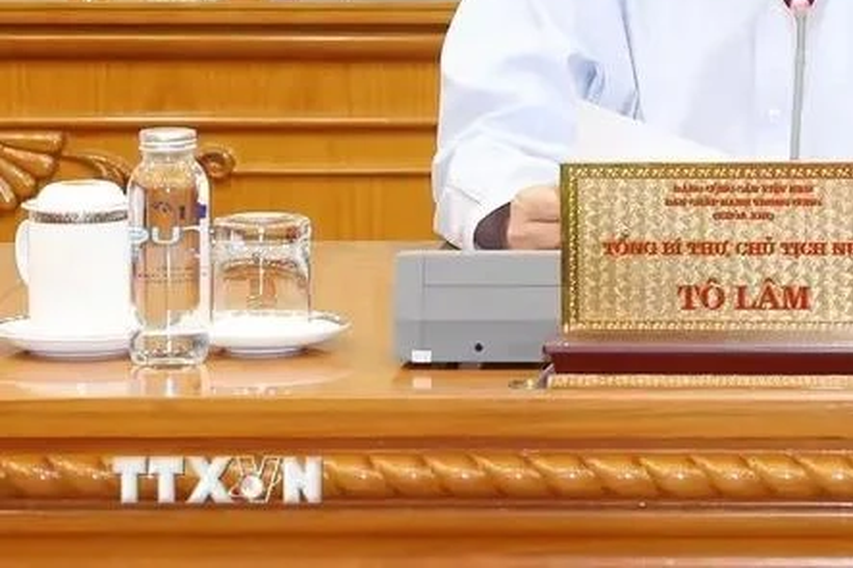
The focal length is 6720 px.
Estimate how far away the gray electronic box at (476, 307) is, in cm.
487.0
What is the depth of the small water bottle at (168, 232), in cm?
492.0
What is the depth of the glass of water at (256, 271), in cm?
497.5
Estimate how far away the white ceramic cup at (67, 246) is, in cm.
494.5
